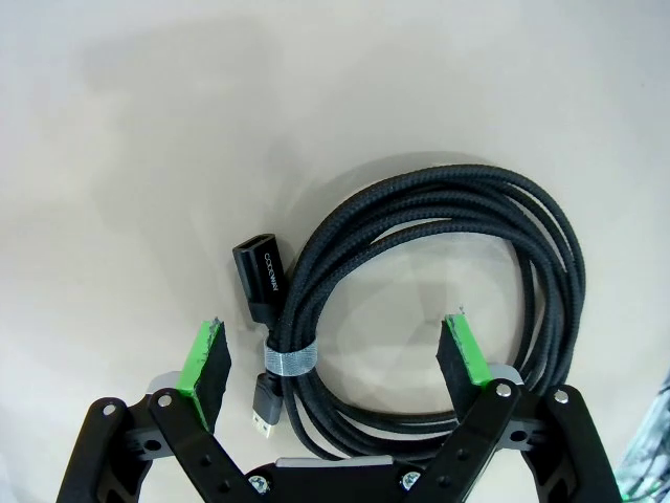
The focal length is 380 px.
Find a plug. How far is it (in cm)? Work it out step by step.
Position in the image: (257, 256)
Opposite edges: (243, 288), (284, 276)
Apparent size = sqrt((284 - 243)^2 + (288 - 276)^2) = 43 px
Actual size ≈ 1.5 cm
Depth = focal length * actual size / apparent size = 380 * 1.5 / 43 = 13.3 cm
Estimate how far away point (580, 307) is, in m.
0.14
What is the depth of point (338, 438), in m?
0.15
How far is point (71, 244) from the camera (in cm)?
14.5
